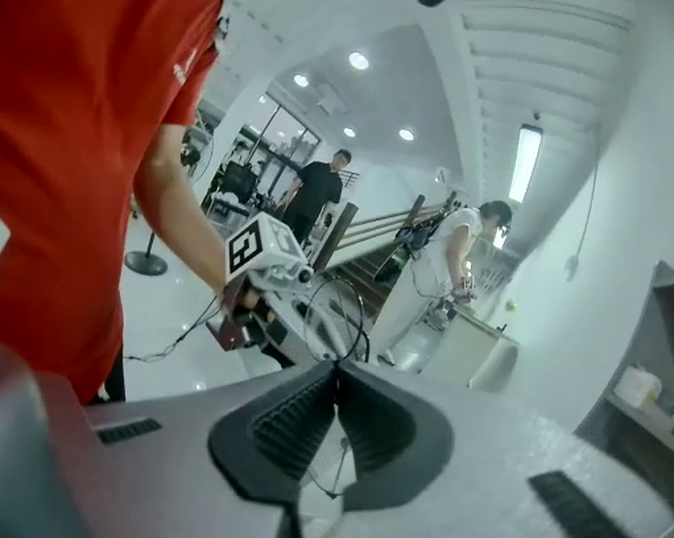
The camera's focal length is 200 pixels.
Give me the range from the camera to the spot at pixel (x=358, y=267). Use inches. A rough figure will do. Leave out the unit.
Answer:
145
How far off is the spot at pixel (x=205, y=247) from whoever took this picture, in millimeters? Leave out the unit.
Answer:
236
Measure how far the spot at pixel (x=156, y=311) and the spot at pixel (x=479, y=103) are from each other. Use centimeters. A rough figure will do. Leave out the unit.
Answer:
329
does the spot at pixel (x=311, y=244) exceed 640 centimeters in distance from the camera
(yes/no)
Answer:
no
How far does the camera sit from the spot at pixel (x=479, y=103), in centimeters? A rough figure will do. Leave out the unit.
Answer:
131
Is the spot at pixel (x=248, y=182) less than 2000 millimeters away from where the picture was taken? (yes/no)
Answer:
no
